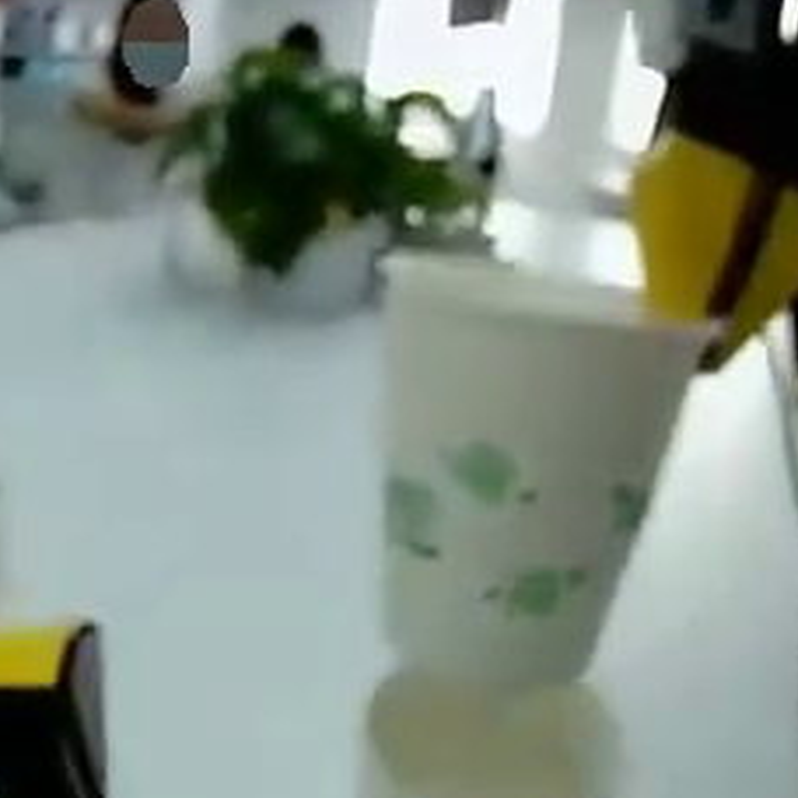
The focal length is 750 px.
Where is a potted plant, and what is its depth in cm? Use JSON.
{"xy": [316, 169], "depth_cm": 77.8}
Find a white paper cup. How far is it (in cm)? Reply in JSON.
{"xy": [481, 789], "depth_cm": 15.4}
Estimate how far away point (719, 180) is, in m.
0.155
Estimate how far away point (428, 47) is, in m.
5.331
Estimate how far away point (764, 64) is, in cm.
15.8
